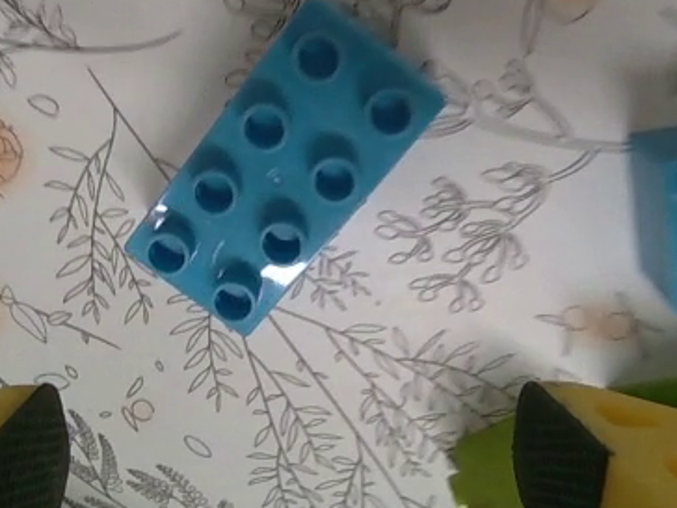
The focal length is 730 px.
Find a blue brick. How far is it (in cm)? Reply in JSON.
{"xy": [285, 160], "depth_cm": 13.6}
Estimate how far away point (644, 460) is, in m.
0.068
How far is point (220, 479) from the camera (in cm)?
18.2
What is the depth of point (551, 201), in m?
0.153
